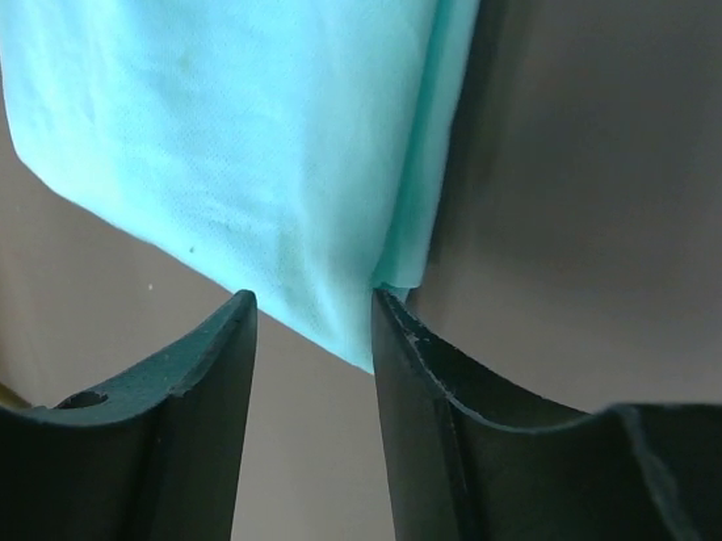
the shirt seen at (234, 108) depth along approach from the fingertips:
5cm
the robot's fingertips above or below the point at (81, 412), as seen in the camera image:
above
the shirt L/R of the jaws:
left
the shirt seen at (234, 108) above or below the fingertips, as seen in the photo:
above
